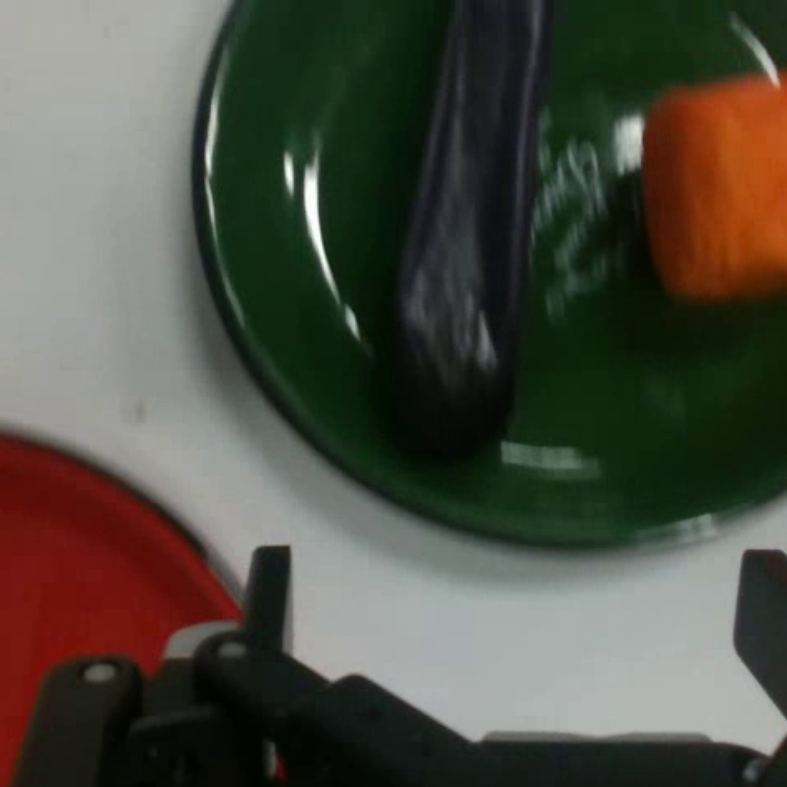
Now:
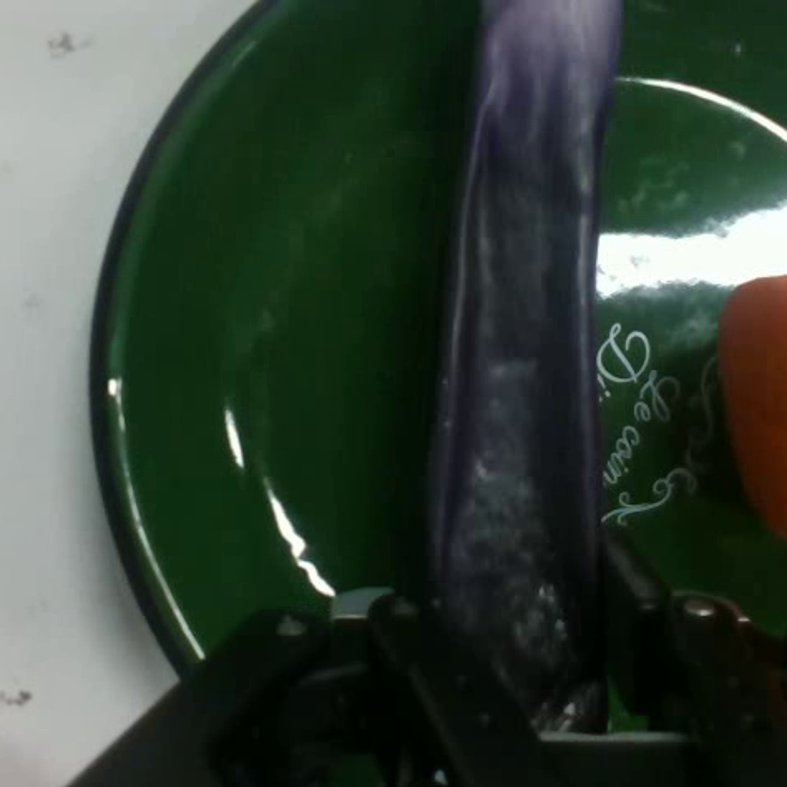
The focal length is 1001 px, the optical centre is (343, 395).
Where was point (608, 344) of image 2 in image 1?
[564, 160]
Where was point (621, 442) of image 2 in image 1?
[574, 234]
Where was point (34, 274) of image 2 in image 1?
[143, 107]
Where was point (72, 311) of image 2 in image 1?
[171, 134]
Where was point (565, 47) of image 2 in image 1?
out of view
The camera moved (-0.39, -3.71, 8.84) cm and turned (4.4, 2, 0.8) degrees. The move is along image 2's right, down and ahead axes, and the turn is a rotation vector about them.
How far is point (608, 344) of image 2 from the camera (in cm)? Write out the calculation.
Match in image 1: (564, 160)
Lens distortion: small
Without the rotation = (564, 160) rotated by (-4.4, -2, -0.8) degrees = (522, 238)
Disparity in y = 238 - 344 = -106 px
Pixels from centre = 238 - 395 = -157 px
Depth = (focal length * move down - pixels from centre * move ahead) / disparity = (1001 * (-3.71) - (-157) * 8.84) / (-106) = (-3713.71 - (-1387.88)) / (-106) = -2325.83 / (-106) = 21.9 cm
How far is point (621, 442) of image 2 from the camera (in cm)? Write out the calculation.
Match in image 1: (574, 234)
Lens distortion: small
Without the rotation = (574, 234) rotated by (-4.4, -2, -0.8) degrees = (534, 310)
Disparity in y = 310 - 442 = -132 px
Pixels from centre = 310 - 395 = -85 px
Depth = (focal length * move down - pixels from centre * move ahead) / disparity = (1001 * (-3.71) - (-85) * 8.84) / (-132) = (-3713.71 - (-751.4)) / (-132) = -2962.31 / (-132) = 22.4 cm
